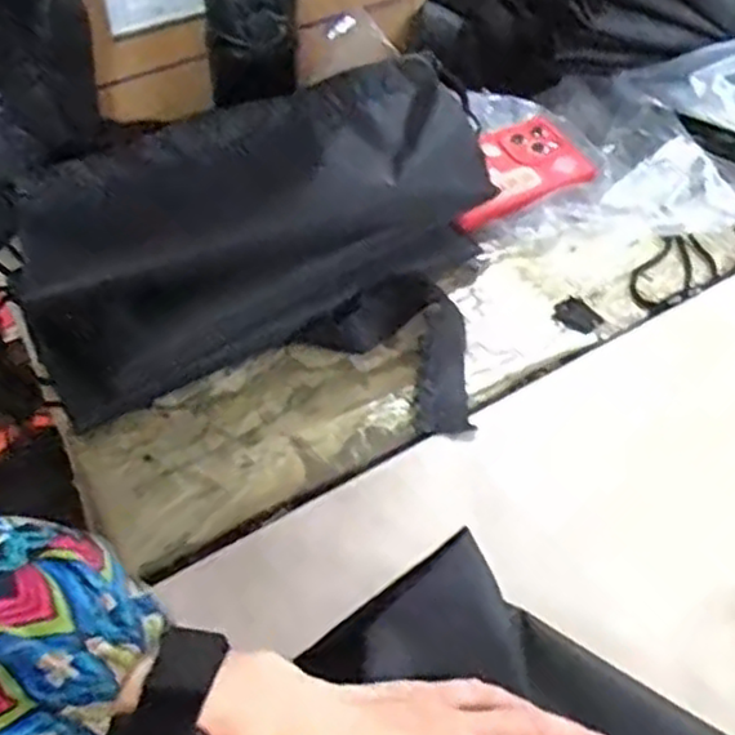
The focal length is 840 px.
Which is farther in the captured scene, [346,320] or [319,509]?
[346,320]

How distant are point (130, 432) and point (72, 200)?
0.146 metres

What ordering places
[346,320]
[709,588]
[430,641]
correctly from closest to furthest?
[430,641]
[709,588]
[346,320]

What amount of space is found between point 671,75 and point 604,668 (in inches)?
18.88

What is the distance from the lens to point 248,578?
44.2cm

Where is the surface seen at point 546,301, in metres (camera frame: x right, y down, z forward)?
(0.125, -0.046, 0.580)

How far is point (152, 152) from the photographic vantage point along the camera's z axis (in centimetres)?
53.8

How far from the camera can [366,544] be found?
456 mm

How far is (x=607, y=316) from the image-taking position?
566 millimetres

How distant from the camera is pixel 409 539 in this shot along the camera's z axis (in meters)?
0.458

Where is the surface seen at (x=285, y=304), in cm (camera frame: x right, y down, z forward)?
(-5.1, -3.9, 53.1)

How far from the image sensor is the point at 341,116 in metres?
0.536

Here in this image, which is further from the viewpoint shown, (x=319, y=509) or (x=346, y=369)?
(x=346, y=369)

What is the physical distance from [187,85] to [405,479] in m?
0.330

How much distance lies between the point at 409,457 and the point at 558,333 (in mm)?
148

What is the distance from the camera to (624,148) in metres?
0.634

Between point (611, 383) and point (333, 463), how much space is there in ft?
0.586

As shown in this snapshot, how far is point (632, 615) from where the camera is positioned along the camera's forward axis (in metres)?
0.437

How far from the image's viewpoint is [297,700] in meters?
0.321

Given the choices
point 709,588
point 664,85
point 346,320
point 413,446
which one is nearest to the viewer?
point 709,588

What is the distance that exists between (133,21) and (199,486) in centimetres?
30.6

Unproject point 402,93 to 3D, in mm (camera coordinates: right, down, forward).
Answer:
(23, -178, 541)
